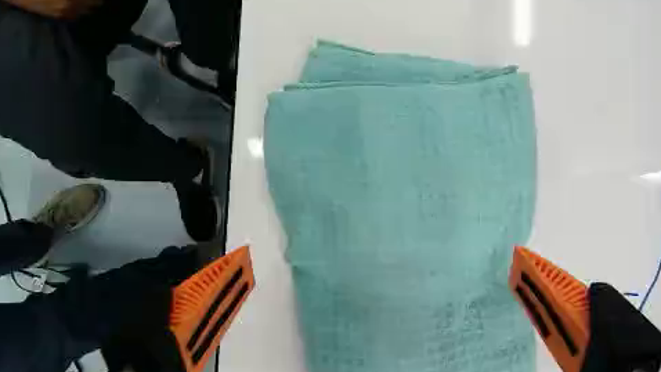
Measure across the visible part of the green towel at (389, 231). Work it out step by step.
Actual size ~ 16.8 cm
Endpoints: (285, 231), (528, 231)
Apparent size = 528 - 285 = 243 px
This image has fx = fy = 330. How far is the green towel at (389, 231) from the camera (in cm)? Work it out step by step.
Distance = focal length * actual size / apparent size = 330 * 16.8 / 243 = 22.8 cm
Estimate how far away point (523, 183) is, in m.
0.232
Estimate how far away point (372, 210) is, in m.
0.221
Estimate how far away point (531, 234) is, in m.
0.245
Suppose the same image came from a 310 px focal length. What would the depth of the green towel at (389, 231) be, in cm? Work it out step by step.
Distance = focal length * actual size / apparent size = 310 * 16.8 / 243 = 21.4 cm
